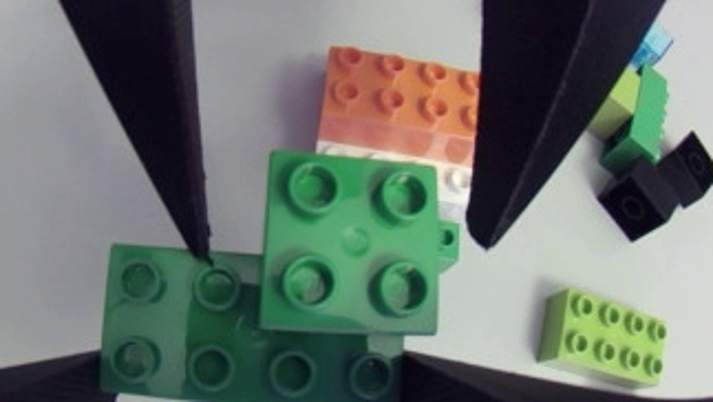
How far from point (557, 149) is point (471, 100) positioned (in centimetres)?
9.2

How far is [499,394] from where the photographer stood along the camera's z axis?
0.071 meters

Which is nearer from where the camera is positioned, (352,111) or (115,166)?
(352,111)

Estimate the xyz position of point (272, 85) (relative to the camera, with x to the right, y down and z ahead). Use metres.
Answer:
(-0.040, -0.057, 0.239)

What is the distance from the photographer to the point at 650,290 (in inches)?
9.09

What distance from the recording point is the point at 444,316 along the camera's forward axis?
0.680 ft

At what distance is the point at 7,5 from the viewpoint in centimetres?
23.9

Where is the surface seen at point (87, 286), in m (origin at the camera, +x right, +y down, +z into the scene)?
(-0.112, 0.035, 0.186)

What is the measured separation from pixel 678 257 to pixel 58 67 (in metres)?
0.355

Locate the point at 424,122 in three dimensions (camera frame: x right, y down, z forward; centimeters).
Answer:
(2.4, -2.7, 17.4)

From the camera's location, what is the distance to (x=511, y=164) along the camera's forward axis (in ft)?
0.331

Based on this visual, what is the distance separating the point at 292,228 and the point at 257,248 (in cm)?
11.6

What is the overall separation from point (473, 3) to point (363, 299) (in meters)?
0.248

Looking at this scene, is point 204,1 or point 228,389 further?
point 204,1

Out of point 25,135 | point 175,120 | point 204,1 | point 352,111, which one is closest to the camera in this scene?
point 175,120

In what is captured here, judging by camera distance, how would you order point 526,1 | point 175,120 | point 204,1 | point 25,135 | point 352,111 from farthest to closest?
point 204,1, point 25,135, point 352,111, point 526,1, point 175,120

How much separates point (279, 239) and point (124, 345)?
0.043 m

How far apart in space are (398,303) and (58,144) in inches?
7.65

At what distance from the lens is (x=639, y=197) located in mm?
221

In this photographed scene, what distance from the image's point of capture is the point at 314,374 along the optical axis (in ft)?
0.343

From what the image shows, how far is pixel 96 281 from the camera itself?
18.8 cm

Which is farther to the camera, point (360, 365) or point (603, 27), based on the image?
point (360, 365)

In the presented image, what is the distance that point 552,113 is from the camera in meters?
0.089
